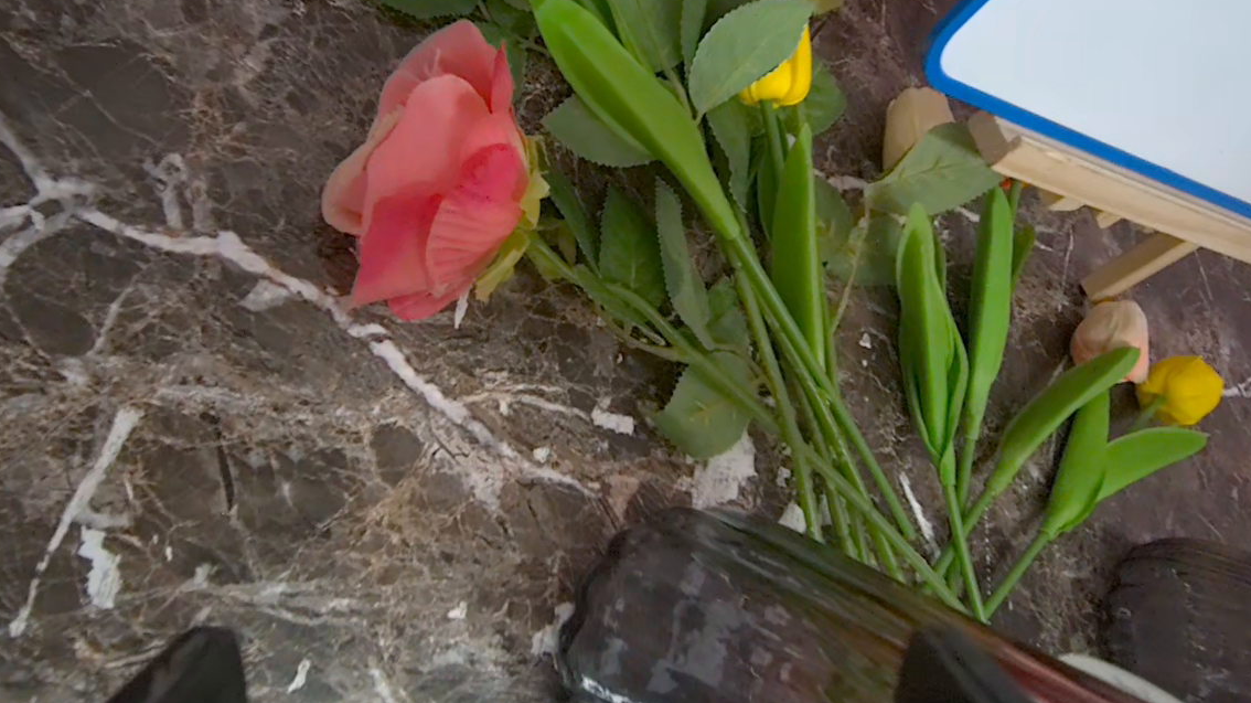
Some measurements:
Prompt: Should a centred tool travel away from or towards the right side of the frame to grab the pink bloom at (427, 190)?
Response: away from

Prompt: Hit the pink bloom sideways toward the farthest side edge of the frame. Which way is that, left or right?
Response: right

